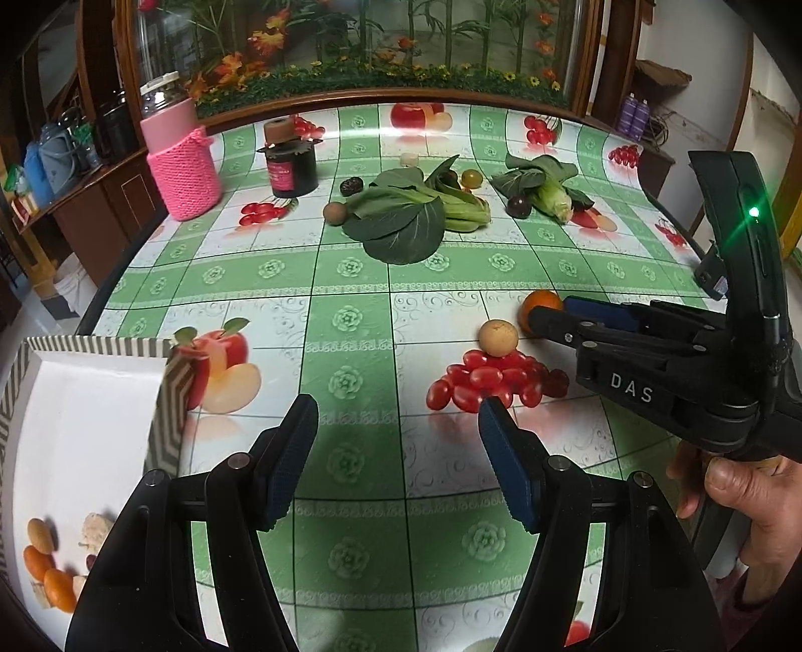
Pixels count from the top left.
Quick check: width of the tan fruit in mm?
26 millimetres
The tan fruit seen at column 497, row 337 from the orange seen at column 541, row 298, distance in mm?
44 millimetres
How far off is the orange from whoever took this picture in mm?
187 millimetres
